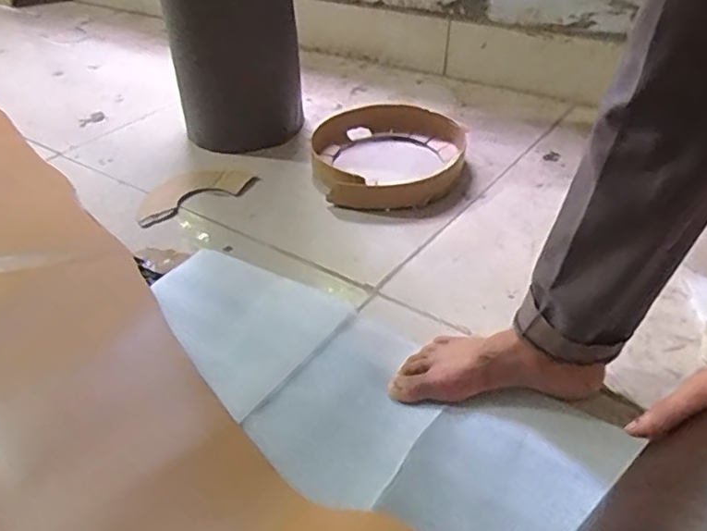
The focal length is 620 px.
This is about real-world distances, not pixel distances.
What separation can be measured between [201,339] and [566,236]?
45.8 centimetres

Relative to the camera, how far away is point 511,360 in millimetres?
688

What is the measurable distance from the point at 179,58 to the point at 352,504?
3.198 ft

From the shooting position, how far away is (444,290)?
89.6 cm

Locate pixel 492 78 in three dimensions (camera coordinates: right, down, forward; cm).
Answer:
(34.3, -46.4, 154.4)

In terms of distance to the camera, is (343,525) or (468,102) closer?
(343,525)

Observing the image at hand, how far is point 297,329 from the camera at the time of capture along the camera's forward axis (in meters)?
0.802

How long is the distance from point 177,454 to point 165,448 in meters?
0.017

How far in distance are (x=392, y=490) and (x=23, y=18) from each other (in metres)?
2.301

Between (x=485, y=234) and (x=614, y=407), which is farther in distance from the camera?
(x=485, y=234)

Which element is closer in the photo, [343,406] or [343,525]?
[343,525]

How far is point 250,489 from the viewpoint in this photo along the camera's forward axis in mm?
622

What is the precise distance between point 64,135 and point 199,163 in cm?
37.6

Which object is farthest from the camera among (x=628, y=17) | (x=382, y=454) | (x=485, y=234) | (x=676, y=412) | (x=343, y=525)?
(x=628, y=17)

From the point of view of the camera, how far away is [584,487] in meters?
0.613

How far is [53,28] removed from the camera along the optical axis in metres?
2.136

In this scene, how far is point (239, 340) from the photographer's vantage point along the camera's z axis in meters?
0.789

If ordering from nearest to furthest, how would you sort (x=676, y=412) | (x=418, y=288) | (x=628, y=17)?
(x=676, y=412) < (x=418, y=288) < (x=628, y=17)

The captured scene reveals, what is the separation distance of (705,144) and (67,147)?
4.003ft

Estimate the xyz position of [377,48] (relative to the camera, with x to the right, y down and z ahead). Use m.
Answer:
(0.066, -0.598, 1.707)

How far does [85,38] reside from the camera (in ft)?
6.494

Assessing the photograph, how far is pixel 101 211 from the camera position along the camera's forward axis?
1.071 m

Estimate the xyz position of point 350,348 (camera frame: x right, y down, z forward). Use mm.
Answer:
(-4, 106, 790)
